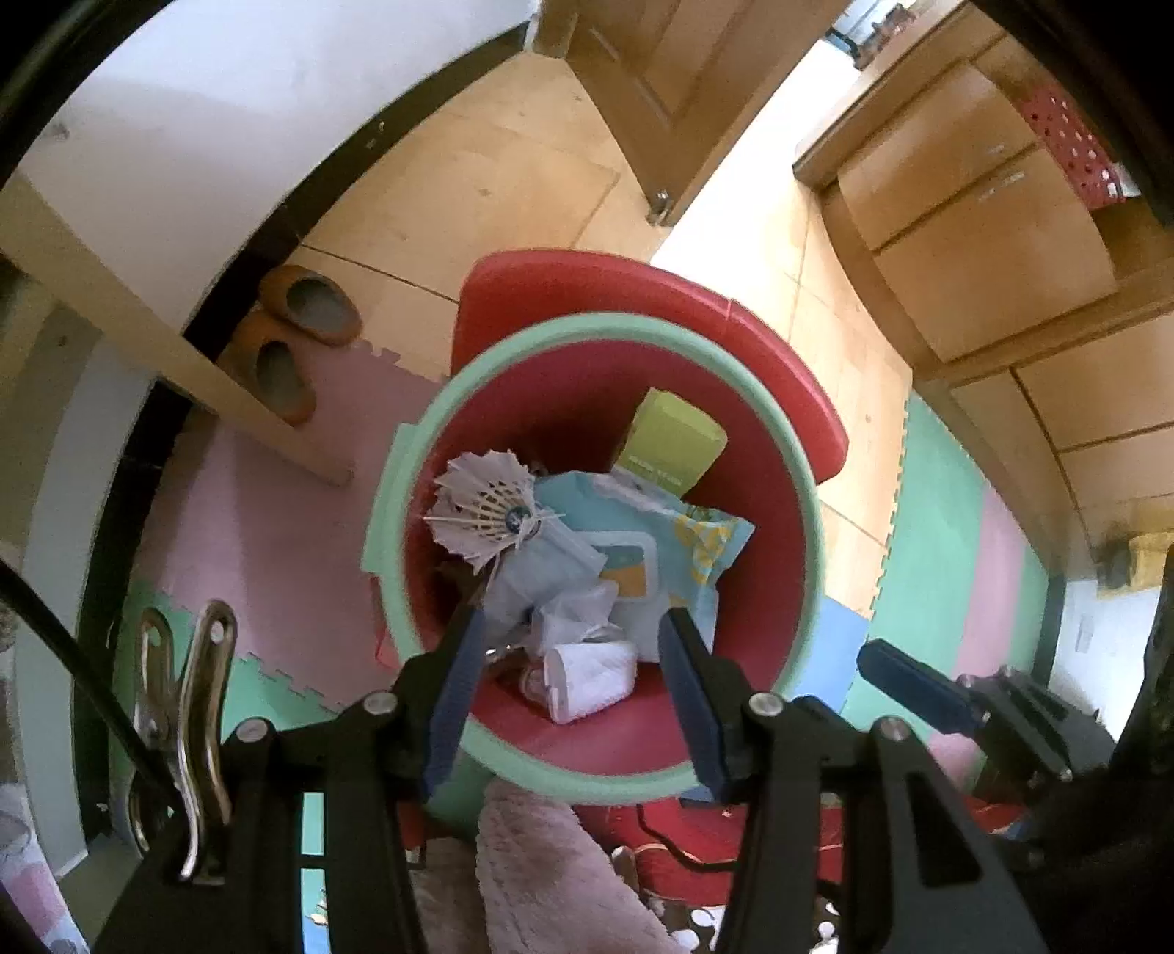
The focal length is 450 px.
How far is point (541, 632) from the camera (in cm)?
28.6
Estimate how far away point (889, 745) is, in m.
0.06
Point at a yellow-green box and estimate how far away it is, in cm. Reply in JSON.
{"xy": [672, 439], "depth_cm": 26.3}
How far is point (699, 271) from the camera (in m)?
0.82
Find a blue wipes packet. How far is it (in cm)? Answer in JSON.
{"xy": [660, 535], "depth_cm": 29.0}
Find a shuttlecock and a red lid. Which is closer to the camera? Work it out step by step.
Shuttlecock: at (483, 509), depth ≈ 24.7 cm
Red lid: at (638, 282), depth ≈ 22.5 cm
Depths: 22.5 < 24.7
Answer: red lid
